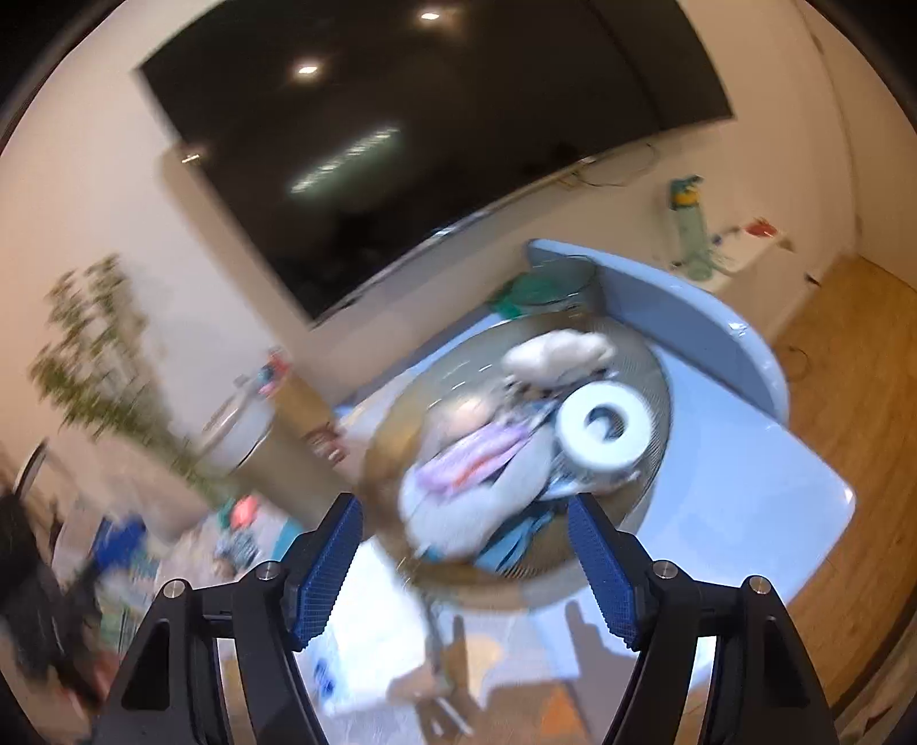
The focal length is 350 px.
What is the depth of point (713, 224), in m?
0.63
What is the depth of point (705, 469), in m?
0.23
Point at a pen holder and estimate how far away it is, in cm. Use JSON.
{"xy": [298, 389], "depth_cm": 50.5}
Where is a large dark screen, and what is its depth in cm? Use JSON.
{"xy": [436, 132], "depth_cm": 34.9}
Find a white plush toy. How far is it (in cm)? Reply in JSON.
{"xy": [559, 353], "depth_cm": 25.7}
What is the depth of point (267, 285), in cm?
47.0
